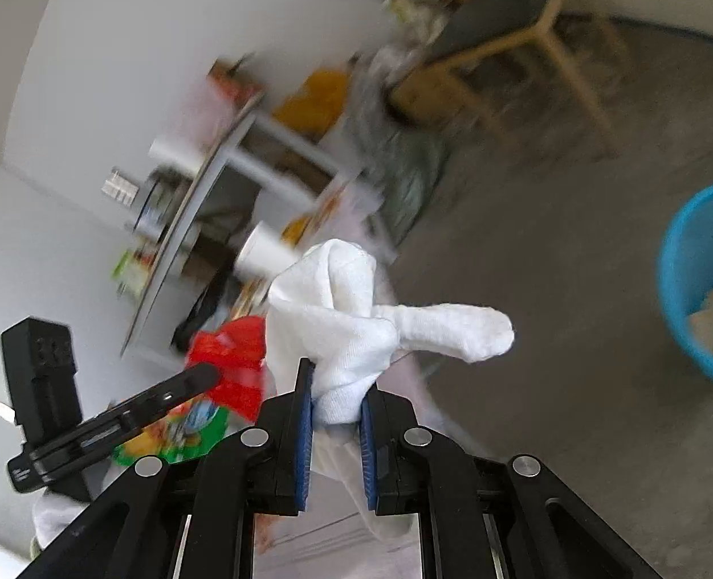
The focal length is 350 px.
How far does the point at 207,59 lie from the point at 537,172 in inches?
77.78

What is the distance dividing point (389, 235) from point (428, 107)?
2.014ft

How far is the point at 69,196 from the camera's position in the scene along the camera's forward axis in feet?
6.884

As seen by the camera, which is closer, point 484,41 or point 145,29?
point 484,41

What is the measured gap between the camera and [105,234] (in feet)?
7.573

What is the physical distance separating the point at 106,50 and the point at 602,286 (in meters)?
2.815

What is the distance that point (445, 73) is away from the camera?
2.508ft

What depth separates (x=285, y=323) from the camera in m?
0.124

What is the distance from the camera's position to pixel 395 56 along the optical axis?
1261 mm

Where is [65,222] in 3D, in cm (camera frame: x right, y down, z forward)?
(-232.2, -53.8, 204.4)

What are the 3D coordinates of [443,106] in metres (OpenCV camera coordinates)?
(0.387, -0.789, 1.339)

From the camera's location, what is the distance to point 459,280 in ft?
3.017

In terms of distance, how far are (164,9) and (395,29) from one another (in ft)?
4.804

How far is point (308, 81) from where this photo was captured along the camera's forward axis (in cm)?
165.4

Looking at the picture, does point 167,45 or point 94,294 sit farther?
point 94,294

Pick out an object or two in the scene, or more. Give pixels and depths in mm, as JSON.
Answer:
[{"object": "red wrapper", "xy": [234, 361], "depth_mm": 227}, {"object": "shelf", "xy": [206, 179], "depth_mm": 964}]

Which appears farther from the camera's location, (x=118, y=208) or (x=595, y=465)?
(x=118, y=208)

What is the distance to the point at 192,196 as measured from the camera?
0.987m
